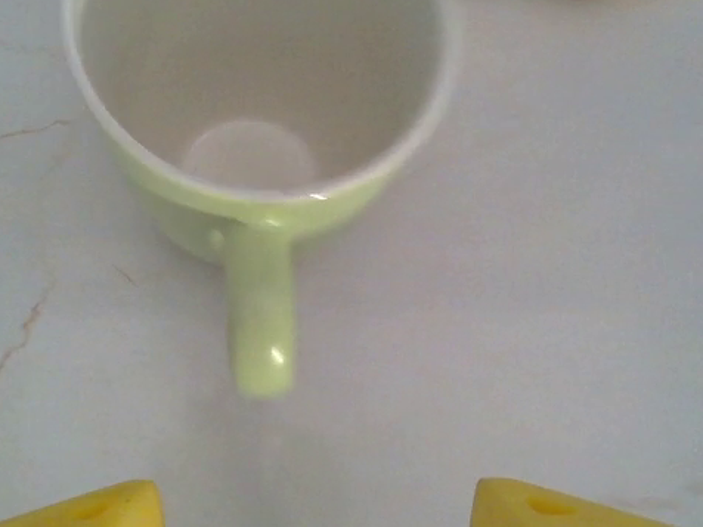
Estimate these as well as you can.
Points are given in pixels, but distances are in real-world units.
> Distance between the spot at pixel (513, 164) and the spot at pixel (219, 114) please
Round it. Reply in plain English.
Looks like 5 inches.
> Is the spot at pixel (219, 114) or is the spot at pixel (513, 87) the farther one from the camera? Reply in plain English.
The spot at pixel (513, 87), it's more distant.
> Distance, the spot at pixel (579, 279) to the spot at pixel (513, 87)? Round it. Reply in plain English.
About 3 inches, straight-line.
> Could you work out the distance between the spot at pixel (585, 49) and the spot at pixel (151, 515)? Round it. Reply in plain English.
It's about 10 inches.
> Tell me: the spot at pixel (151, 515) or the spot at pixel (579, 279), which is nearer the camera? Reply in plain English.
The nearer one is the spot at pixel (151, 515).
